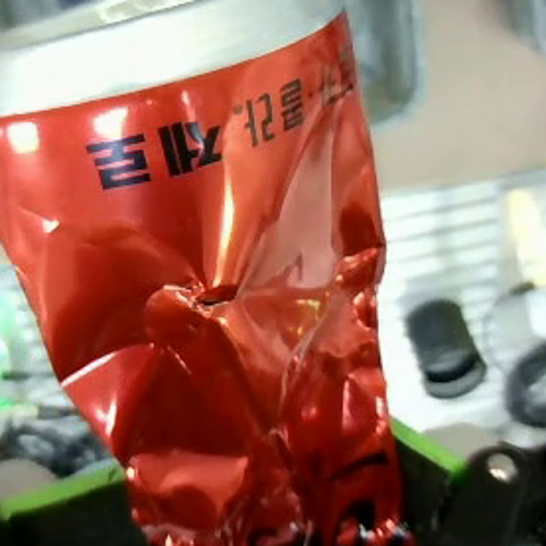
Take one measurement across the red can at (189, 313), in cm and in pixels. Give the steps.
Real span ≈ 5.1 cm
Edge pixels: (45, 343), (383, 275)
Span in pixels = √((383 - 45)² + (343 - 275)²) = 345 px
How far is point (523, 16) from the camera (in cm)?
47.5
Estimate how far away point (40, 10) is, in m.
0.519
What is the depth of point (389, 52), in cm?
51.3
